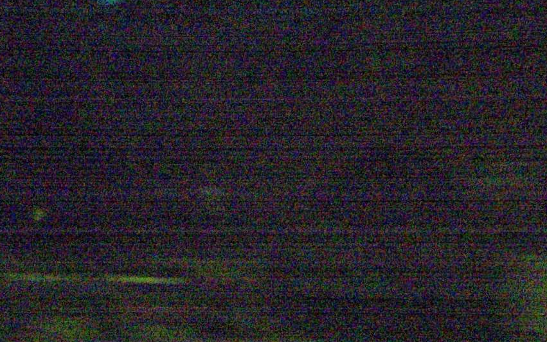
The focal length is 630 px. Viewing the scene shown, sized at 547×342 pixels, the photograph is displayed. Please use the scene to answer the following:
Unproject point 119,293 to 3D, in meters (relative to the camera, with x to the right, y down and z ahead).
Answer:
(-1.37, 1.05, 5.44)

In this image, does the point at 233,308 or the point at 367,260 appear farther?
the point at 367,260

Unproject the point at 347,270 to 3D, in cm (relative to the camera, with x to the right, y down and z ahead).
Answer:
(161, 213, 1411)

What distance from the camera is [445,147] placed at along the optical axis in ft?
44.0

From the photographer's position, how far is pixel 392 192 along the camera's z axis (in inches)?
549

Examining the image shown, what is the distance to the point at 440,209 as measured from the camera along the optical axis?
1351cm

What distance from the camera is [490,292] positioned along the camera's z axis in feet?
41.2

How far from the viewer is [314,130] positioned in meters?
14.6

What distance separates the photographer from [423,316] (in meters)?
11.0

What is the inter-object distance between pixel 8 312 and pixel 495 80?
411 inches

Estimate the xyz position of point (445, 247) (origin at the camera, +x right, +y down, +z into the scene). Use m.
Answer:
(3.47, 1.54, 13.32)

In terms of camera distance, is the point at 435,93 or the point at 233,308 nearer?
the point at 233,308

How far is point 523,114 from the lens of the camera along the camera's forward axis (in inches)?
507

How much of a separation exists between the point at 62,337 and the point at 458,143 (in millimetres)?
9963

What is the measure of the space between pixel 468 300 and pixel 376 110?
4.21 metres

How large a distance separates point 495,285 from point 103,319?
9.44 meters

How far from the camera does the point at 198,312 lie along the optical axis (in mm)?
5620

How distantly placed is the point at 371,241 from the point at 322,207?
52.5 inches

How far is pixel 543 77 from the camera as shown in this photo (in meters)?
12.7

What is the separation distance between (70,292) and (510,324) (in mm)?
7233

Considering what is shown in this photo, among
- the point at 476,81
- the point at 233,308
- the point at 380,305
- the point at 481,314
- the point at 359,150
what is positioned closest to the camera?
the point at 233,308

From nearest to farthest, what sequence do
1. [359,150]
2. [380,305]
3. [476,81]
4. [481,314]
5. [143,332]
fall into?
[143,332] < [481,314] < [380,305] < [476,81] < [359,150]
